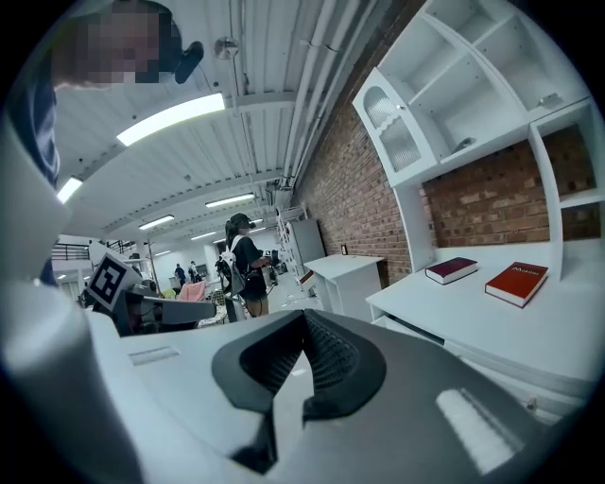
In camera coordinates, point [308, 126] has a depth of 1.55 metres.
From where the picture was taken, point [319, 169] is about 2.16 metres away.
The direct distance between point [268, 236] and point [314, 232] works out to 2.08 metres.
